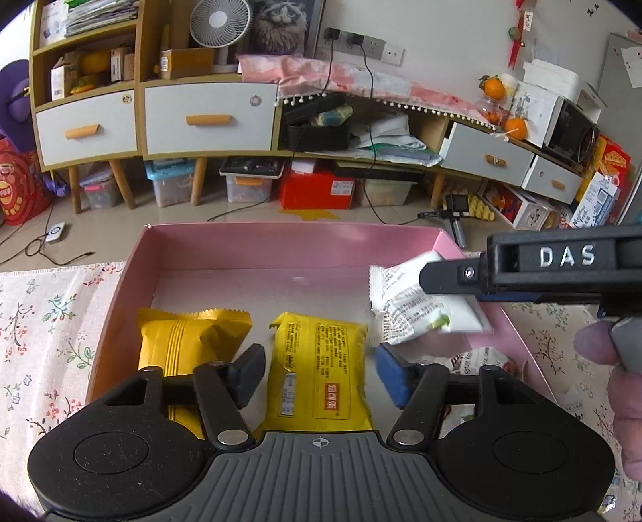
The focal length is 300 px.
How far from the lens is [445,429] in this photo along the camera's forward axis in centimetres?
12.5

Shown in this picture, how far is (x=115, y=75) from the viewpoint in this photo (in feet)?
1.936

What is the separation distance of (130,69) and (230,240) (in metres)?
0.867

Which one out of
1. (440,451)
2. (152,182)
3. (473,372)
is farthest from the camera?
(152,182)

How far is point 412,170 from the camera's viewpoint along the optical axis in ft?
3.090

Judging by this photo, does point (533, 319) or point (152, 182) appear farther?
point (152, 182)

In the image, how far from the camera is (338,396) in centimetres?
14.2

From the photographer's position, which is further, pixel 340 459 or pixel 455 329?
pixel 455 329

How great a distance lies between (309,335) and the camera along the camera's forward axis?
170 millimetres

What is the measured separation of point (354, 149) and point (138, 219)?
696 millimetres

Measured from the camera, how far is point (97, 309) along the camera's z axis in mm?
182

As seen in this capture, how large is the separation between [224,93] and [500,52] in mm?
1183

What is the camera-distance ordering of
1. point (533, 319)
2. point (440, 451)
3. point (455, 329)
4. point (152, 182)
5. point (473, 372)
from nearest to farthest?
point (440, 451), point (473, 372), point (455, 329), point (533, 319), point (152, 182)

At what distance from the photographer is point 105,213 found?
30.85 inches

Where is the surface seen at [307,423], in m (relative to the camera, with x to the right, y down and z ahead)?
(-0.007, 0.070, 0.132)

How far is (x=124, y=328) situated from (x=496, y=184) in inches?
62.24

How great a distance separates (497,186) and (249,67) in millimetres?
1243

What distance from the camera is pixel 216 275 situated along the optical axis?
225 mm

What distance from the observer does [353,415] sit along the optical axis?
0.136m

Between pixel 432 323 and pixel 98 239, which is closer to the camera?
pixel 432 323

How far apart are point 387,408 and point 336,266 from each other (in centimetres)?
12.6

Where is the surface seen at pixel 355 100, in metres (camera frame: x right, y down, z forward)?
(0.099, -0.527, 0.782)

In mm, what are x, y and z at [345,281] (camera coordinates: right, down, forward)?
(19, 3, 246)
